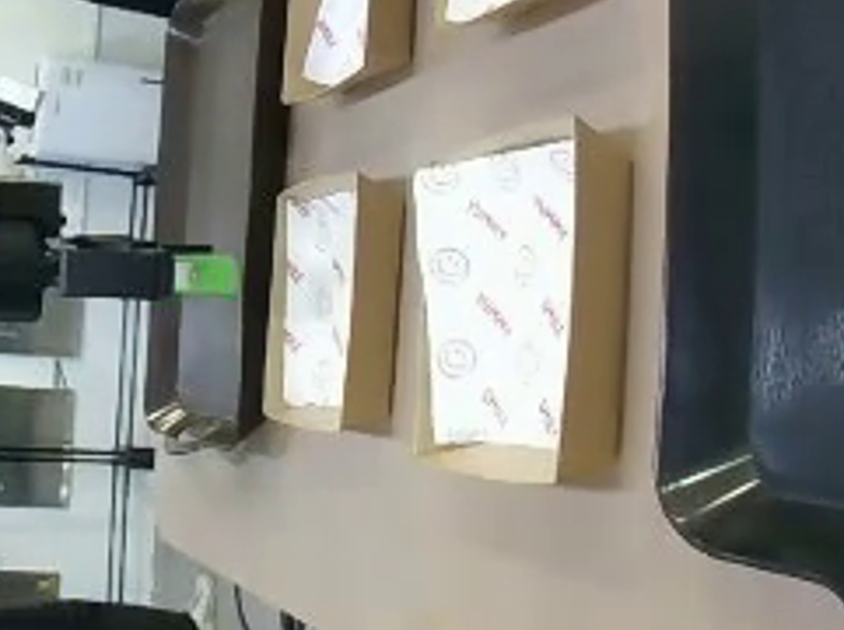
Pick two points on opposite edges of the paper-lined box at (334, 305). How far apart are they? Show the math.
Physical size ≈ 14.7 cm
Edges: (326, 429), (344, 175)
Apparent size = √((344 − 326)² + (429 − 175)²) = 255 px
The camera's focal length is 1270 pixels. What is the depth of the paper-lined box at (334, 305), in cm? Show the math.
Distance = focal length × physical size ÷ apparent size = 1270 × 14.7 ÷ 255 = 73.2 cm
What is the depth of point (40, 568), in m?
4.322
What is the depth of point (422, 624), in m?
0.638
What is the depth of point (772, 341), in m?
0.396
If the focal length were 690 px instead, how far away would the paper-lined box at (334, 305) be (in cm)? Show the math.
Distance = focal length × physical size ÷ apparent size = 690 × 14.7 ÷ 255 = 39.8 cm
